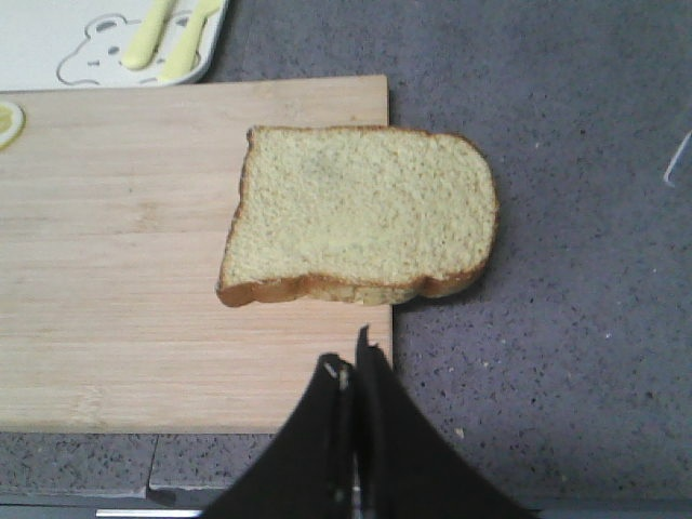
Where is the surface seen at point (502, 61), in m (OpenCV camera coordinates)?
(0.115, -0.134, 0.387)

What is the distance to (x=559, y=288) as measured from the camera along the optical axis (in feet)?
0.928

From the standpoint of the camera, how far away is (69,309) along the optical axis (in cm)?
28.4

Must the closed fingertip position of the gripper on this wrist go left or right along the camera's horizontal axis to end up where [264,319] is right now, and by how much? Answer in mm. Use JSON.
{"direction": "left", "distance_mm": 43}

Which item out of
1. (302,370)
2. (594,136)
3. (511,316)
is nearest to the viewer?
(302,370)

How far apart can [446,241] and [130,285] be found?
0.170 metres

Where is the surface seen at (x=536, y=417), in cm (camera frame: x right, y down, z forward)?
(9.0, 7.9, 24.8)

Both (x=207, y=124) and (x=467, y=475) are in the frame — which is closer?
(x=467, y=475)

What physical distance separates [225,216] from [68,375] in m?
0.115

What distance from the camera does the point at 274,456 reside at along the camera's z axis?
75mm

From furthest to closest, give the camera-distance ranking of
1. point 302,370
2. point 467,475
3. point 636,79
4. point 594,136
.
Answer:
point 636,79
point 594,136
point 302,370
point 467,475

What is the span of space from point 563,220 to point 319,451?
26.8 centimetres

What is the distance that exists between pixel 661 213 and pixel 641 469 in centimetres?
14.4

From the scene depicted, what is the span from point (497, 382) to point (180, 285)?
0.171m

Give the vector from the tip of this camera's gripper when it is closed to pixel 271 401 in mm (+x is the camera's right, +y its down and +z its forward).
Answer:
(-36, 40, 131)

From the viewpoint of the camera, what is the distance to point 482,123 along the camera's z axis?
0.354 metres

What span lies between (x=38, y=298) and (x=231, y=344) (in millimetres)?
113

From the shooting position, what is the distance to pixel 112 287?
289mm

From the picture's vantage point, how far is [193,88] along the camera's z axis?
1.228 ft

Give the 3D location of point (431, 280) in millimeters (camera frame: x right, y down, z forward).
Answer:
(43, 16, 258)

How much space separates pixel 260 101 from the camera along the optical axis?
1.186 ft

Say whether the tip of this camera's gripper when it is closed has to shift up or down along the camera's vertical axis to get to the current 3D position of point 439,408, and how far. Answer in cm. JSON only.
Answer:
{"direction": "down", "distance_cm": 4.5}

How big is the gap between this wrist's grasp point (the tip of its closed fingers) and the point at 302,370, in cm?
14.2

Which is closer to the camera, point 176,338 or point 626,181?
point 176,338

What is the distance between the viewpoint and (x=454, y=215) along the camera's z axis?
276 millimetres

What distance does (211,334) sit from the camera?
10.61 inches
